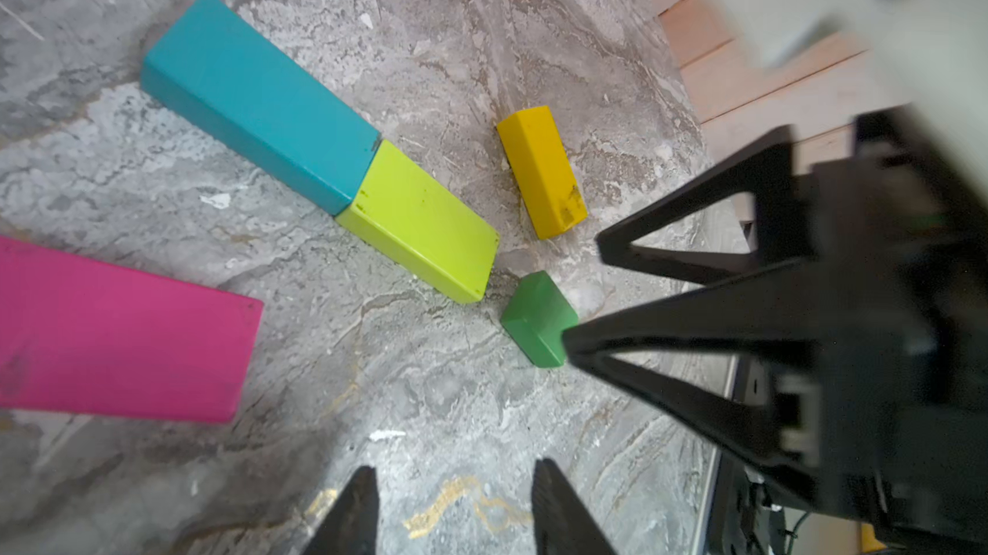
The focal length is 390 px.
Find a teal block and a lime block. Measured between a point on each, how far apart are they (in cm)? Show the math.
Teal block: pixel (260, 100), depth ~ 10.9 cm
Lime block: pixel (421, 220), depth ~ 13.7 cm
Offset across the image ~ 5.2 cm
Depth offset = 13.7 - 10.9 = 2.8 cm
Straight-line distance = sqrt(offset across the image**2 + depth offset**2) = sqrt(5.2**2 + 2.8**2) = 5.9 cm
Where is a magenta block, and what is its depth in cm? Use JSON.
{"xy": [72, 322], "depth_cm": 7.8}
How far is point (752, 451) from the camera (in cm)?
11.9
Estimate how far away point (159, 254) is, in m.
0.101
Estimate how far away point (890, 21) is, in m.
0.069
